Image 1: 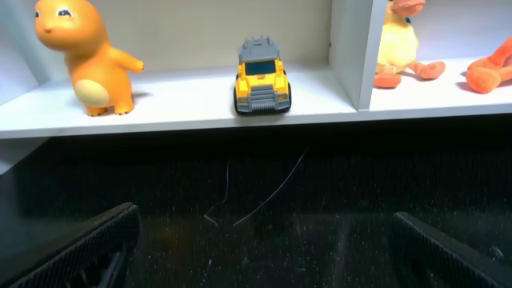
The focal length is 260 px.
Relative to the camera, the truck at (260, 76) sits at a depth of 271 mm.
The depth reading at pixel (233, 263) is 248 mm.
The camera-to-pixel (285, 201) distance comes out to 309 mm.
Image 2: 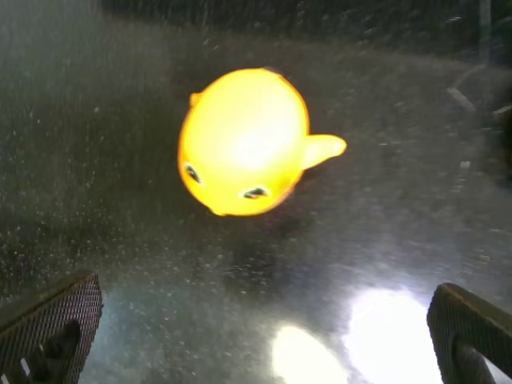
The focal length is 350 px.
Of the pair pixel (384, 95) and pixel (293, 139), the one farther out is pixel (384, 95).
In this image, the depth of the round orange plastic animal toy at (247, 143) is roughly 142 mm.
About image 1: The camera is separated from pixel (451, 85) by 308 mm.
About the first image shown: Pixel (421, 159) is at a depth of 349 mm.
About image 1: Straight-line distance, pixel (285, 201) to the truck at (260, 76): 148 mm.
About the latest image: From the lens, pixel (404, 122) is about 274 mm away.
